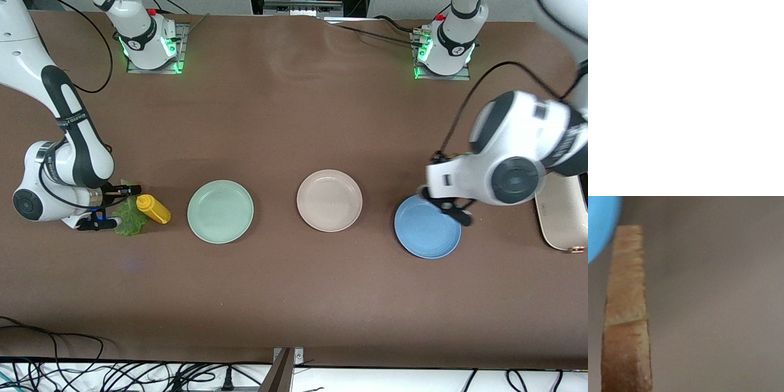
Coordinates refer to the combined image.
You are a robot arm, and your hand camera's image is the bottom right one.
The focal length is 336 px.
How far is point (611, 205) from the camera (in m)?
0.328
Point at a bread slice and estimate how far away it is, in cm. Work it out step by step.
Pixel: (627, 357)
Endpoints: (603, 331), (648, 331)
Size in pixels = 648 − 603 = 45 px
Real size ≈ 1.7 cm
Depth = focal length × real size ÷ size in pixels = 336 × 1.7 ÷ 45 = 12.7 cm
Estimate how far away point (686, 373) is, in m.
0.492
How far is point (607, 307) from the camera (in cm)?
13.6
